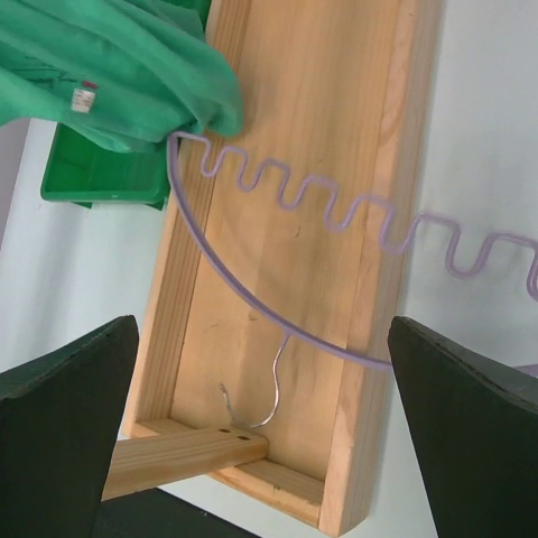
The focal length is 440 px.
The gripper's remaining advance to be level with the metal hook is 0.103 m.
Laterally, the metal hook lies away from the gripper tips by 0.009 m right.
